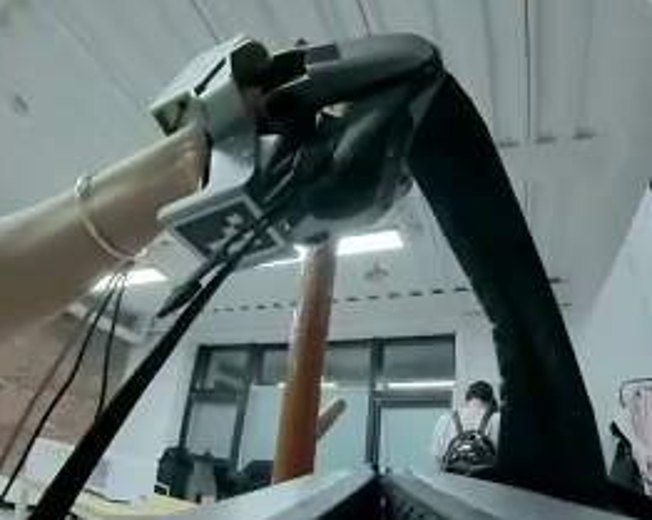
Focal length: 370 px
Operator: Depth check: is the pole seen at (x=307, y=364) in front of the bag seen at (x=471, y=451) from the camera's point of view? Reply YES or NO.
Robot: YES
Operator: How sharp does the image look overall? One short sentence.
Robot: It's soft and a bit blurry, with little fine detail.
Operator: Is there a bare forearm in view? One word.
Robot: Yes
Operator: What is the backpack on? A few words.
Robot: the back of a person
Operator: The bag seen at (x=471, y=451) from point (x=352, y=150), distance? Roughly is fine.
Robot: ~2.0 metres
